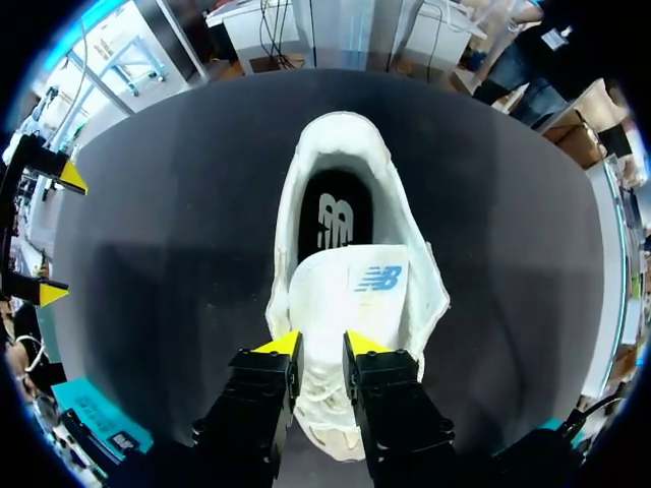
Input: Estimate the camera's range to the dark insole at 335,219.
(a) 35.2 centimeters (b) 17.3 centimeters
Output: b
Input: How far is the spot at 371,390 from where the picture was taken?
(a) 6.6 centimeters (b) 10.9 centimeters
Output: a
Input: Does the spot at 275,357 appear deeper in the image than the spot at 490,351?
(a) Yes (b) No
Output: b
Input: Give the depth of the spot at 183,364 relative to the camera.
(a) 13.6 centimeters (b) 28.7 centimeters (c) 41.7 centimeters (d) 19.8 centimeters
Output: d
